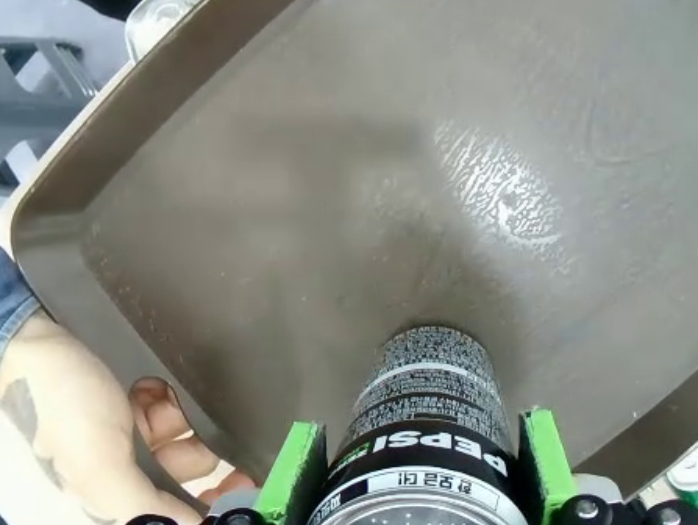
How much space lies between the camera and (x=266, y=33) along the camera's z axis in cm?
22.4

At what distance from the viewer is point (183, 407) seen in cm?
25.8

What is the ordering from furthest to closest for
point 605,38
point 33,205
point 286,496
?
point 33,205, point 605,38, point 286,496

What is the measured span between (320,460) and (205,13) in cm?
16.6

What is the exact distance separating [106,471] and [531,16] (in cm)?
24.7

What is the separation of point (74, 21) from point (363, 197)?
137.7 centimetres

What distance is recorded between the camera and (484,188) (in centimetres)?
22.6

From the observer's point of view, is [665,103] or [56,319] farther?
[56,319]

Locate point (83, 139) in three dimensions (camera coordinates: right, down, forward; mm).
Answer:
(-111, -52, 216)

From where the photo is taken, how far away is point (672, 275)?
223mm

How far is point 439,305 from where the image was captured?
23.9 cm

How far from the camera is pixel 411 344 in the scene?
196 mm

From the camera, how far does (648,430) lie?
231mm

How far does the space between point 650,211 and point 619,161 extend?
26 millimetres

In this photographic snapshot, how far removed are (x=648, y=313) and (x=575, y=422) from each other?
0.199 feet

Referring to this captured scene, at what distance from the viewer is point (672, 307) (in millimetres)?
226

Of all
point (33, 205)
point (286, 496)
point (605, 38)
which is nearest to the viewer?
point (286, 496)

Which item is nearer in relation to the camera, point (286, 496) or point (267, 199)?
point (286, 496)

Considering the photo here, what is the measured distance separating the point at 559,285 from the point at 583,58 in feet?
0.32

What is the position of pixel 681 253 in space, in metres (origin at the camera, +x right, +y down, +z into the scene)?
(0.147, -0.004, 0.220)

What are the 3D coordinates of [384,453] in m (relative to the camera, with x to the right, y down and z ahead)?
(0.008, 0.041, 0.116)

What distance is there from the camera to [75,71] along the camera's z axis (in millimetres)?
1208

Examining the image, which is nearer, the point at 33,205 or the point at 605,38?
the point at 605,38
